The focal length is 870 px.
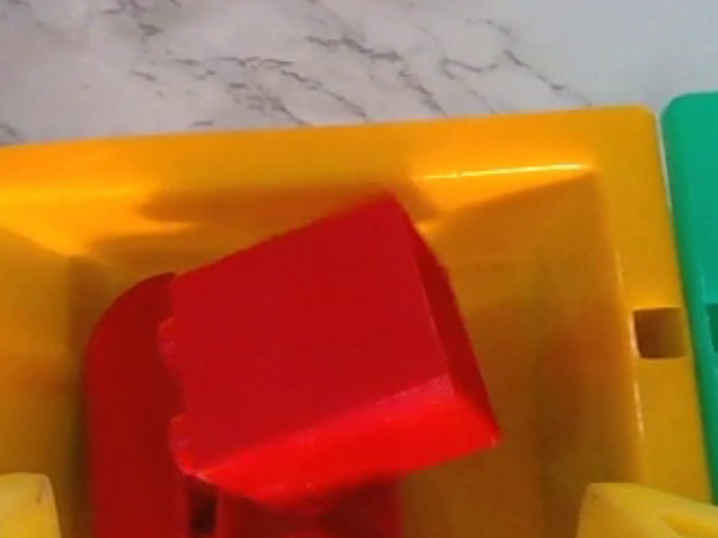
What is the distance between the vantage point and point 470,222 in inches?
6.15

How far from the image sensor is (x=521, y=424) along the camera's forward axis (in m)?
0.198

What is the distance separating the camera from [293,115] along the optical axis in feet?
0.706

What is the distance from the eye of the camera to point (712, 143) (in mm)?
129

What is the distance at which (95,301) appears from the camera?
0.586ft

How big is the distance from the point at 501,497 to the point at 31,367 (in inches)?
4.09

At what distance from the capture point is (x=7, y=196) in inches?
5.22

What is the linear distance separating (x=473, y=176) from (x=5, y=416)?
88 millimetres

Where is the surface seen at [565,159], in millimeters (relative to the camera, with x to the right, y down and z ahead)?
(31, -17, 131)

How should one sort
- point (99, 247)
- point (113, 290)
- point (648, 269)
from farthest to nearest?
point (113, 290) > point (99, 247) > point (648, 269)

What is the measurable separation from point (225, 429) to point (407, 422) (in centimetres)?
2.6

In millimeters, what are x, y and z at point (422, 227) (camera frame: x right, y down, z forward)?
(11, -8, 156)

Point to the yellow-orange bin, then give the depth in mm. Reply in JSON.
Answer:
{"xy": [600, 163], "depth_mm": 131}

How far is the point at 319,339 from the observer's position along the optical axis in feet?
0.412

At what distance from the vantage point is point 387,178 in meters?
0.132

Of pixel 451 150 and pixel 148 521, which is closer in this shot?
pixel 451 150

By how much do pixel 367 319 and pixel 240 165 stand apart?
0.031m

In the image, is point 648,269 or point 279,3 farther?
point 279,3
